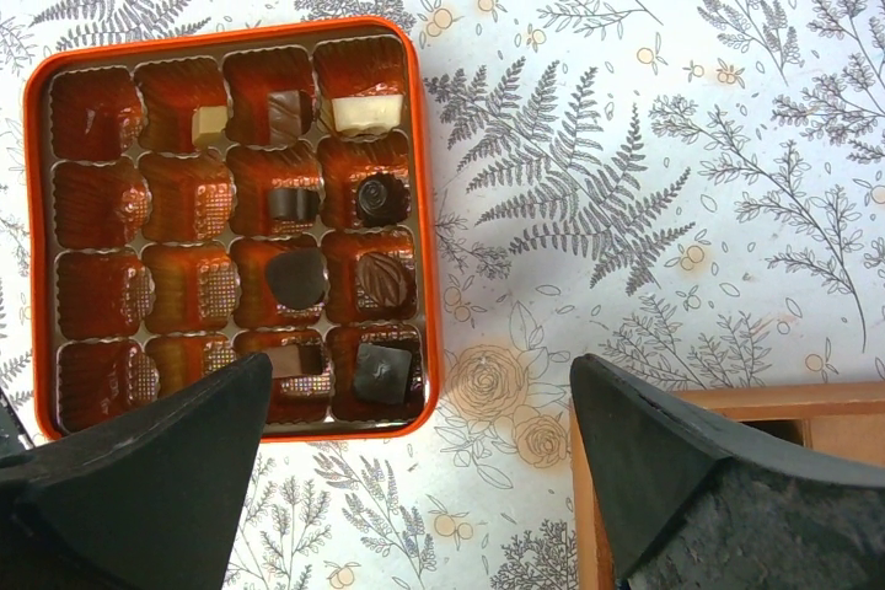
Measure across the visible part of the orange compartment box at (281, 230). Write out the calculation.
Real size ≈ 18.7 cm
Endpoints: (32, 242), (433, 224)
Size in the image = sqrt((433 - 32)^2 + (242 - 224)^2) = 401 px
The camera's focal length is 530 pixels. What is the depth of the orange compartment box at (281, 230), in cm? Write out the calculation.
Distance = focal length * real size / size in the image = 530 * 18.7 / 401 = 24.7 cm
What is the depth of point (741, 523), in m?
0.07
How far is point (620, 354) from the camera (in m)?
0.27
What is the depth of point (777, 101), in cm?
27.0
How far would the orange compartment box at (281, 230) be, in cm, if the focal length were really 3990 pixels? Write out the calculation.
Distance = focal length * real size / size in the image = 3990 * 18.7 / 401 = 186.1 cm
